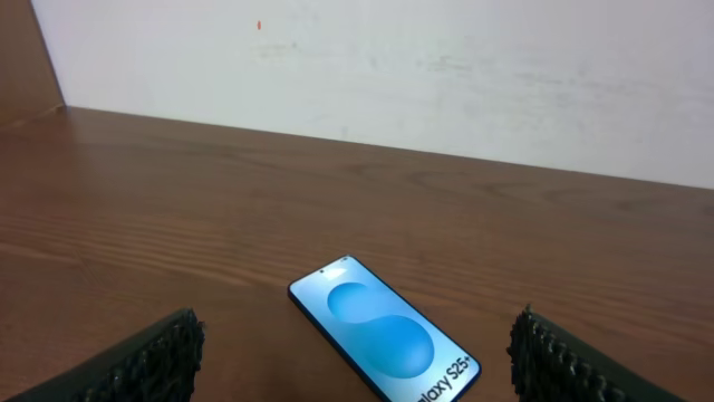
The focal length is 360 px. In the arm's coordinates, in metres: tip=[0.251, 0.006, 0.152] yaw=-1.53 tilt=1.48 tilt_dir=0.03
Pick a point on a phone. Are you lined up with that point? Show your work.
Phone: pixel (413, 364)
Going straight down, the gripper lands: below the image
Offset right in the image ≈ 0.057 m
Offset up in the image ≈ 0.099 m
Image right, in the arm's axes = (cos(yaw), sin(yaw)) = (cos(-1.53), sin(-1.53)) = (0.041, -0.999)
Image up, in the arm's axes = (-sin(yaw), cos(yaw)) = (0.999, 0.041)
Move = offset right · image right + offset up · image up = 0.057 · (0.041, -0.999) + 0.099 · (0.999, 0.041) = (0.101, -0.053) m
Target = tip + move = (0.251, 0.006) + (0.101, -0.053) = (0.352, -0.047) m
Distance to move = √(0.101² + (-0.053)²) = 0.114 m
Lined up (within 0.02 m)? 0.114 ≥ 0.02, so no
